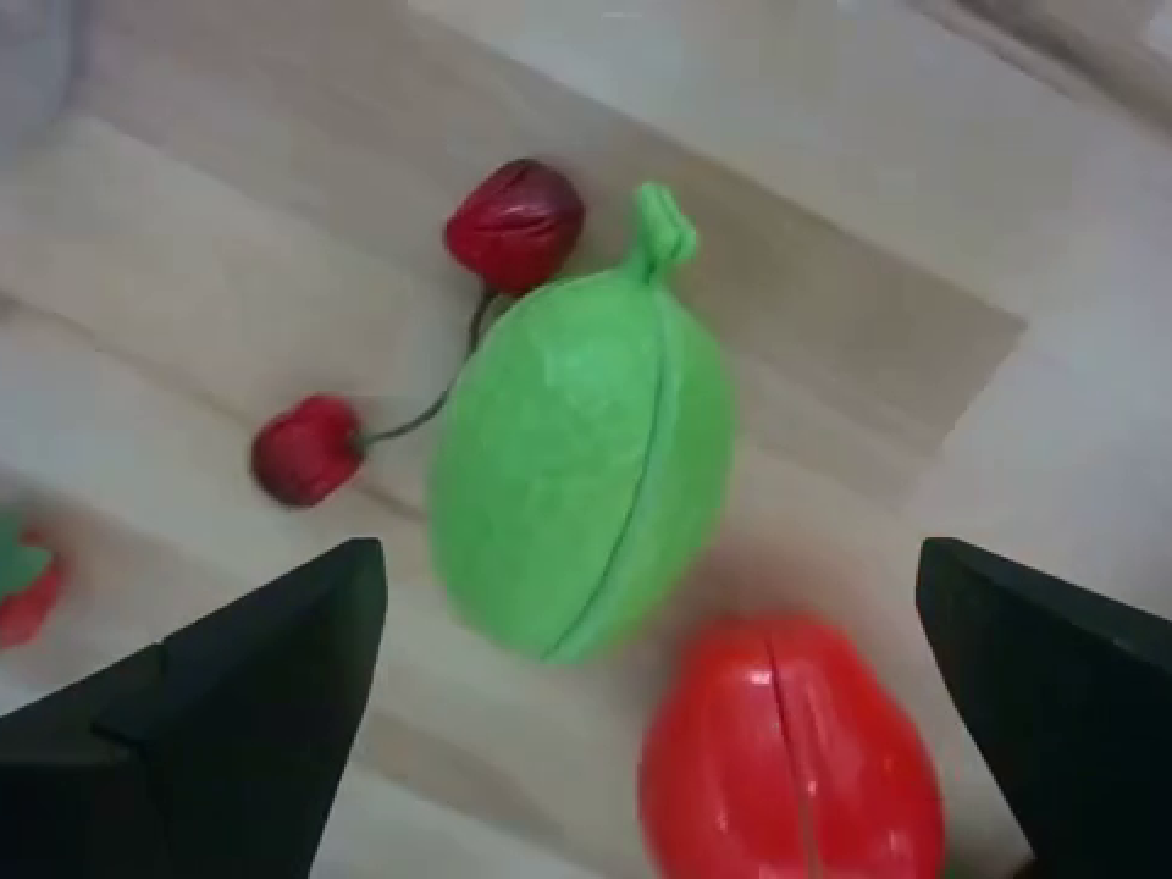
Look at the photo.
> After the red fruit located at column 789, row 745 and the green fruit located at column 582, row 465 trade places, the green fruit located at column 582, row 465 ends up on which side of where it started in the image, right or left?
right
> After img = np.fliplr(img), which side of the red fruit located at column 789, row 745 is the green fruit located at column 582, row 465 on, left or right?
right
